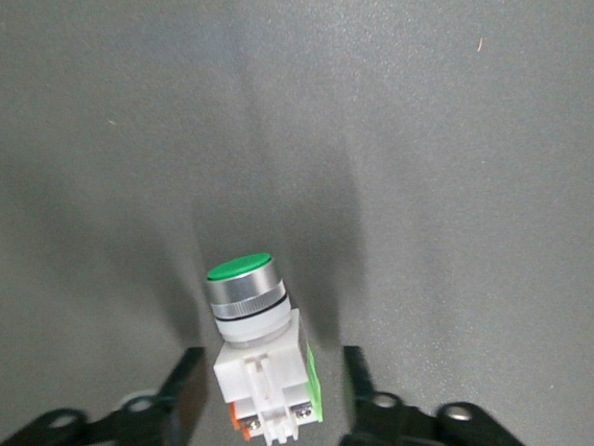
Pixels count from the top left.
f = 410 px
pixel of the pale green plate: no pale green plate in this image
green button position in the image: <258, 337>
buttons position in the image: <261, 365>
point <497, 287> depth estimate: 16.7 cm
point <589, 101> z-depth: 15.6 cm
